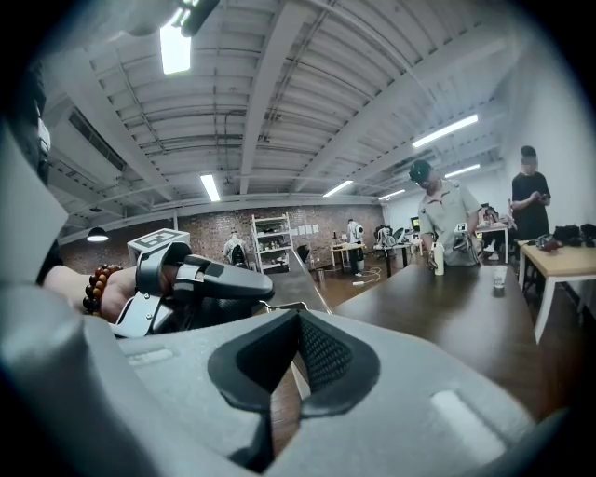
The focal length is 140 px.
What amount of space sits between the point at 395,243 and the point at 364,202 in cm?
357.4

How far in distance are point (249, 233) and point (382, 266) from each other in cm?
392.8

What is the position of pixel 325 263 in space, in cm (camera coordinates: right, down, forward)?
(91.2, 83.7, 489.3)

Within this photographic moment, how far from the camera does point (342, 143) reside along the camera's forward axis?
7.188 feet

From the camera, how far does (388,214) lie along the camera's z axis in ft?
16.21

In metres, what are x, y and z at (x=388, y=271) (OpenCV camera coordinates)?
(1.876, 0.675, 2.647)

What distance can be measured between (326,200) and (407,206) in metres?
2.97

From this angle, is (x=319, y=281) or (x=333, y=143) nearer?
(x=333, y=143)

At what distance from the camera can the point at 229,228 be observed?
12.089 ft

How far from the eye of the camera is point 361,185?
181.36 inches

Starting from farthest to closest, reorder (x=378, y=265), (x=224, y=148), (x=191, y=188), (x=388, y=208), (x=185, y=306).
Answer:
(x=388, y=208), (x=378, y=265), (x=191, y=188), (x=224, y=148), (x=185, y=306)

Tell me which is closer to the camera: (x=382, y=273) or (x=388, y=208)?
(x=382, y=273)

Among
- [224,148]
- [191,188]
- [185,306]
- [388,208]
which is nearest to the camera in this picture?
[185,306]

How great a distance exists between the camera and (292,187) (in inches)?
162.39

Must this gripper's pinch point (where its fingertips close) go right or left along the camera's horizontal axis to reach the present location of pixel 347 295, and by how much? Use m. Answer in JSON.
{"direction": "right", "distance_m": 0.907}

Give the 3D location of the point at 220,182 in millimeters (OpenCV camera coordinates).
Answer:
(-1926, -1394, 3022)

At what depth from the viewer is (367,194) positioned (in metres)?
5.02

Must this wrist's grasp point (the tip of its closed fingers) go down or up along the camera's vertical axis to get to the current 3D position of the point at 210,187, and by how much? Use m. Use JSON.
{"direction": "up", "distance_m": 1.000}

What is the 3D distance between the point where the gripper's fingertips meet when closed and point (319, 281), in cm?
362.2

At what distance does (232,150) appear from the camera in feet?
7.22

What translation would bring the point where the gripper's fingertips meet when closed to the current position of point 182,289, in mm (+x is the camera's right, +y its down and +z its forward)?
(-119, 0, 14)

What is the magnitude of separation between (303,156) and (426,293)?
3232 mm

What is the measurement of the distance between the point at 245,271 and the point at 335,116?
2.71 m

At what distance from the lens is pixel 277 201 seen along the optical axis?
4220mm

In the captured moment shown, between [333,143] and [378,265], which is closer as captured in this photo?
[333,143]

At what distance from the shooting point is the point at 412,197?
4.04 m

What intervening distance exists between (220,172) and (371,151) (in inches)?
141.24
